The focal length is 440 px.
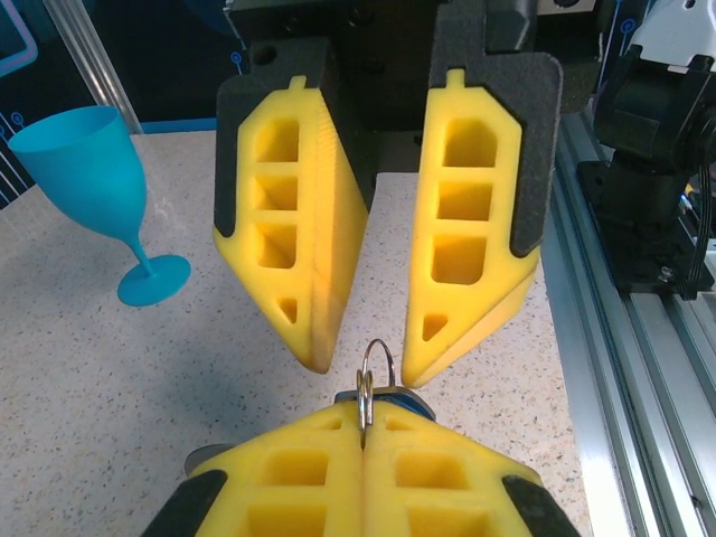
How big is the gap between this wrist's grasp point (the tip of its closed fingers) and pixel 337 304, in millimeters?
32

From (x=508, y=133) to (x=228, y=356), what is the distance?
0.323 metres

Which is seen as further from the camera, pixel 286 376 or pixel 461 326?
pixel 286 376

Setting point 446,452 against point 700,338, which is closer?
point 446,452

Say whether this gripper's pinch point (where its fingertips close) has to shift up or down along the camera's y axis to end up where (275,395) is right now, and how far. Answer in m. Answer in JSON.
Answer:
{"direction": "down", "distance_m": 0.061}

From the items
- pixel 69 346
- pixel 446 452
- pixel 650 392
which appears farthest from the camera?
pixel 69 346

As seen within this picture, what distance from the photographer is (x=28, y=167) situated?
32.4cm

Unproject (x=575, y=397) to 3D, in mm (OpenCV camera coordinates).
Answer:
(151, 90, 300)

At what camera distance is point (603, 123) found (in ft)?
1.156

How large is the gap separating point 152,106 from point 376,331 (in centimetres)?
68.0

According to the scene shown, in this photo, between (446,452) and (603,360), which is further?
(603,360)

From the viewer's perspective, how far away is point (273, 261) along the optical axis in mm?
104

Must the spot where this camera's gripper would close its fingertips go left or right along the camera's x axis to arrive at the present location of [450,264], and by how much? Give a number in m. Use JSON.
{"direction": "right", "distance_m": 0.018}

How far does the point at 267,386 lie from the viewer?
33.3 cm

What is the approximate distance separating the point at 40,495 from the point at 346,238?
318 mm

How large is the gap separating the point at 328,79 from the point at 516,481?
0.090 meters

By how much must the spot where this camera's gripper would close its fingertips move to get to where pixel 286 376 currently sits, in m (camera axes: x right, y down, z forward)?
(-0.056, 0.050, 0.244)

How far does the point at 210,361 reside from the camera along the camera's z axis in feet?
1.175

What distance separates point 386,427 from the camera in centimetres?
7.9

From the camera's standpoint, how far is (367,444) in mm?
72

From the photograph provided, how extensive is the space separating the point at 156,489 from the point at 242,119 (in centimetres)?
27.9

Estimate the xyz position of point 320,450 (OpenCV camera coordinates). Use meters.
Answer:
(-0.006, 0.030, 0.071)

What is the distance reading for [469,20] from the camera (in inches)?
3.44

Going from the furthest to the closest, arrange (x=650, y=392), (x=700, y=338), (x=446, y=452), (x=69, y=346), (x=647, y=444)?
(x=69, y=346), (x=700, y=338), (x=650, y=392), (x=647, y=444), (x=446, y=452)

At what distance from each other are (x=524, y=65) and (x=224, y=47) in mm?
727

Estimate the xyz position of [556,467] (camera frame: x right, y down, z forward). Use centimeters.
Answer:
(12.0, 12.0, 26.1)

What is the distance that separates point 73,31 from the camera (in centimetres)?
68.7
